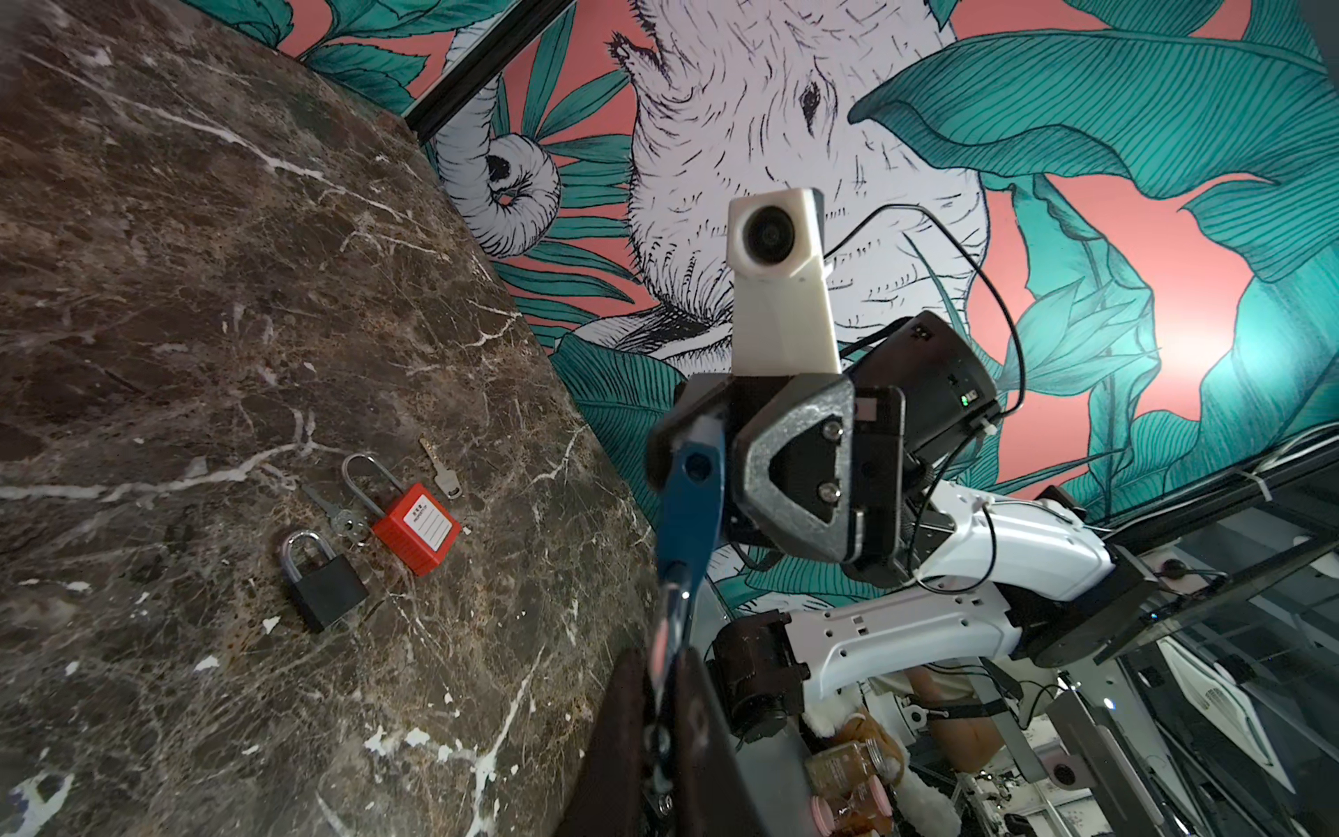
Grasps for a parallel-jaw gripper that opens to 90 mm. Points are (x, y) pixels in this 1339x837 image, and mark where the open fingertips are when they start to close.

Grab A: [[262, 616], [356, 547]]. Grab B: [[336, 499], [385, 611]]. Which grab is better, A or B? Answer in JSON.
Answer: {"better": "A", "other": "misses"}

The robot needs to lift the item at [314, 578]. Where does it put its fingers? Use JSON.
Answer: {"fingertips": [[265, 607], [355, 553]]}

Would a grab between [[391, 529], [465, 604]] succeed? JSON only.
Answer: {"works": false, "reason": "finger_hits_object"}

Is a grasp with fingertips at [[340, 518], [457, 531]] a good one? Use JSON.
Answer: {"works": true}

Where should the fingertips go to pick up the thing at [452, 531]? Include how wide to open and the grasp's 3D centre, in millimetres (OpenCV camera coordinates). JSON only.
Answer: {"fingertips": [[378, 485], [451, 562]], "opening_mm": 72, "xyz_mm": [-170, 80, 333]}

